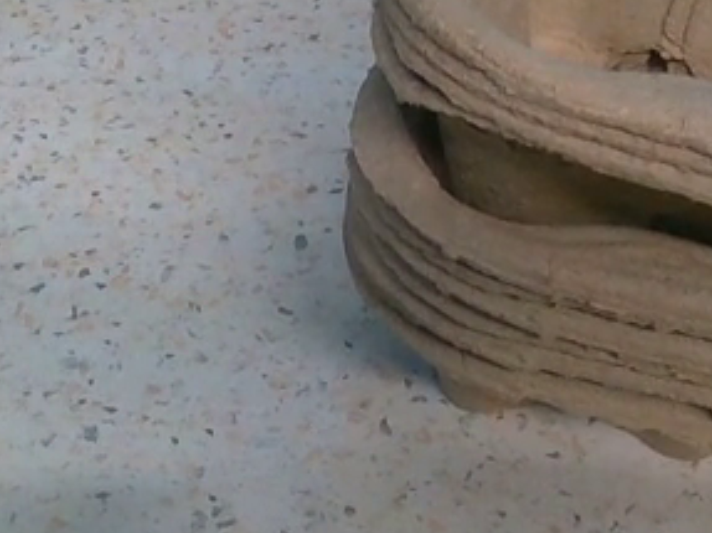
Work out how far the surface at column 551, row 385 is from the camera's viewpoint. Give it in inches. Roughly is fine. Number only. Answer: 6
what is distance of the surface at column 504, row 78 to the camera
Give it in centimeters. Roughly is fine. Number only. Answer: 12
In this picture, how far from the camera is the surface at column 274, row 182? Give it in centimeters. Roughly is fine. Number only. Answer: 25
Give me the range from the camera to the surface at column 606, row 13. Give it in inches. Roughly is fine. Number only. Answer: 8
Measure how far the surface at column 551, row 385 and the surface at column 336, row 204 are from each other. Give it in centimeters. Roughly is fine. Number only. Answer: 11
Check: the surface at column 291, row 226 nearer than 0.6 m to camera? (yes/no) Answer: Yes
